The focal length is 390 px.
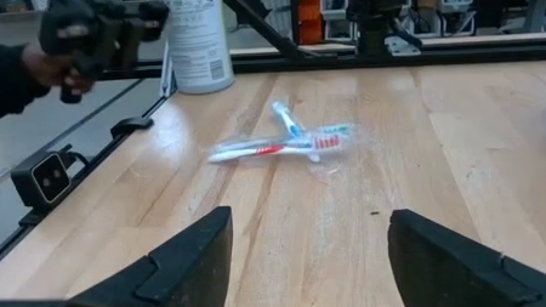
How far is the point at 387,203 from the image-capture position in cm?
36.9

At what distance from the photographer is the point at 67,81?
1.482 ft

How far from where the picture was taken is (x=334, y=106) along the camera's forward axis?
575mm

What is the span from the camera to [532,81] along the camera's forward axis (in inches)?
22.90

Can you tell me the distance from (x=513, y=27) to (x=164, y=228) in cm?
323.3

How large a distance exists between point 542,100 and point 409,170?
264mm

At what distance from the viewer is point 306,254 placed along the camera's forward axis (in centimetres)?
32.1

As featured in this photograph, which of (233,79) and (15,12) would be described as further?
(15,12)

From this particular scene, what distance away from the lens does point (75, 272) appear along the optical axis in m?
0.326

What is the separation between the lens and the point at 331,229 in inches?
13.54

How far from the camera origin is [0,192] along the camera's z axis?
1961 millimetres

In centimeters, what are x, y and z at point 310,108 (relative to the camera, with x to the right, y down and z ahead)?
(5.4, -6.6, 57.8)

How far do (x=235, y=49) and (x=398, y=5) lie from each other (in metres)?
0.347

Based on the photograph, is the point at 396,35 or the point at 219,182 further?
the point at 396,35

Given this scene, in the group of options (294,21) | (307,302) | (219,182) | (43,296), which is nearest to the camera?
(307,302)

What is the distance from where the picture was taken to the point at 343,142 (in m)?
0.478

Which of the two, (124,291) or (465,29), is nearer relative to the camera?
(124,291)

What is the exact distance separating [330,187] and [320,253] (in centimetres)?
9.4

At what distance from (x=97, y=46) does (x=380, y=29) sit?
477 millimetres

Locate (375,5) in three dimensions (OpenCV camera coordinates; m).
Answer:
(0.173, -0.250, 0.662)

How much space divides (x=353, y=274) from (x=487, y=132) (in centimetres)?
28.0

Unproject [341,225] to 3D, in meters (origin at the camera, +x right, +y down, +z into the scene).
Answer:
(0.061, 0.063, 0.347)

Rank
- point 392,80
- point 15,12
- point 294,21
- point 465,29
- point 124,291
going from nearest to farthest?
point 124,291 < point 392,80 < point 465,29 < point 294,21 < point 15,12
